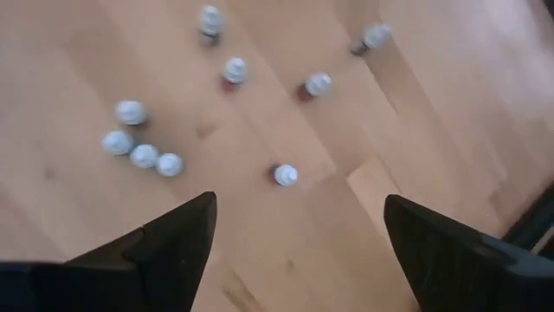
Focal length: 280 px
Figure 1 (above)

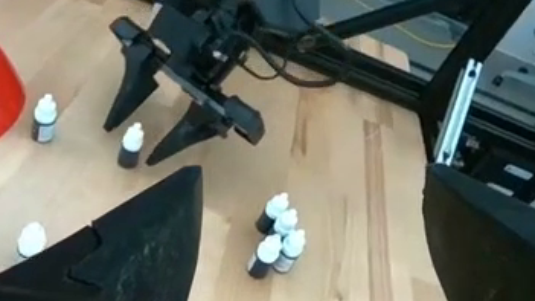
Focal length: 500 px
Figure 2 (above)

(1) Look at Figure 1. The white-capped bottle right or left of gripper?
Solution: left
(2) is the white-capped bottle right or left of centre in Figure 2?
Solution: left
